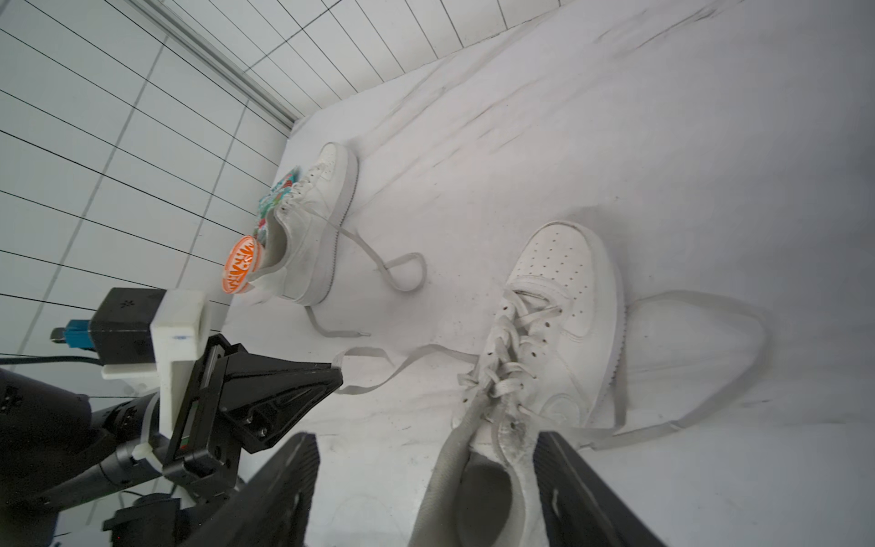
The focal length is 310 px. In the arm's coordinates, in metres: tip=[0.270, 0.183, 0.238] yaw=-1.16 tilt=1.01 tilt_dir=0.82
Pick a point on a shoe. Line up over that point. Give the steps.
Shoe: pixel (539, 379)
Spot straight below the gripper: (562, 434)
Offset right in the image ≈ 0.004 m
Offset up in the image ≈ 0.034 m
Image right, in the arm's axes = (cos(yaw), sin(yaw)) = (cos(-1.16), sin(-1.16)) = (0.399, -0.917)
Image up, in the arm's axes = (-sin(yaw), cos(yaw)) = (0.917, 0.399)
Move = offset right × image right + offset up × image up = 0.004 × (0.399, -0.917) + 0.034 × (0.917, 0.399) = (0.033, 0.010) m
Target = tip + move = (0.270, 0.183) + (0.033, 0.010) = (0.303, 0.193) m
Distance to move = √(0.033² + 0.010²) = 0.034 m
Lined up already (within 0.02 m)? 0.034 ≥ 0.02, so no
